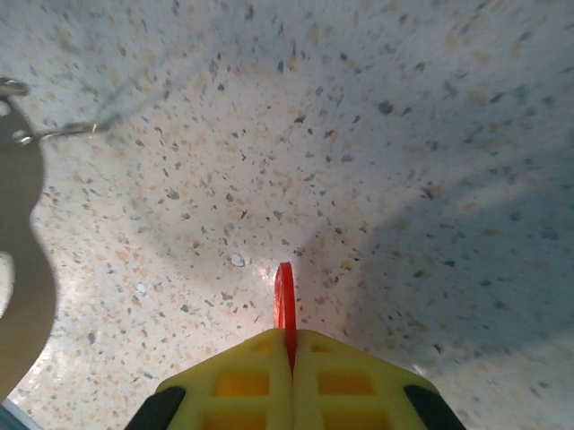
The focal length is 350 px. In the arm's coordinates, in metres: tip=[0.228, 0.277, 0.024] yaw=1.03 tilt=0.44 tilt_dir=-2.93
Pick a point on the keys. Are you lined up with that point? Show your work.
Keys: pixel (21, 242)
Spot straight below the gripper: (308, 324)
Error right in the picture ≈ -0.119 m
Error up in the picture ≈ 0.020 m
Picture right, in the arm's axes = (cos(yaw), sin(yaw)) = (cos(1.03), sin(1.03)) = (0.515, 0.857)
Picture up, in the arm's axes = (-sin(yaw), cos(yaw)) = (-0.857, 0.515)
Move = error right × picture right + error up × picture up = -0.119 × (0.515, 0.857) + 0.020 × (-0.857, 0.515) = (-0.078, -0.092) m
New position = tip + move = (0.228, 0.277) + (-0.078, -0.092) = (0.150, 0.185) m
Distance to move = √((-0.078)² + (-0.092)²) = 0.121 m
Lined up (within 0.02 m)? 0.121 ≥ 0.02, so no
